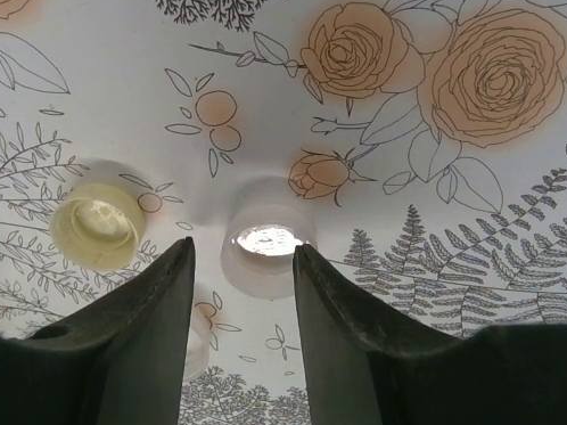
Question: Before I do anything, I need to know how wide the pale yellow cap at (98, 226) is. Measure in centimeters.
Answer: Approximately 3.0 cm

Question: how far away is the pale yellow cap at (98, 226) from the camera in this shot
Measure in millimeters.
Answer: Approximately 161 mm

